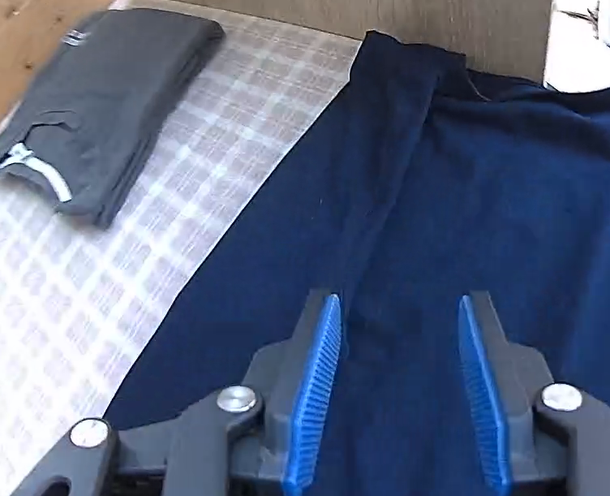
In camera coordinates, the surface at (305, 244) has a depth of 0.337 m.
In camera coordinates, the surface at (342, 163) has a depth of 0.346 m.
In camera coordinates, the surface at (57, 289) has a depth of 0.420 m.
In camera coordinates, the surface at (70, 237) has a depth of 0.436 m.
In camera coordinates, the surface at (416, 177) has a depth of 0.326 m.
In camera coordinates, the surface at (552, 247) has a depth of 0.287 m.
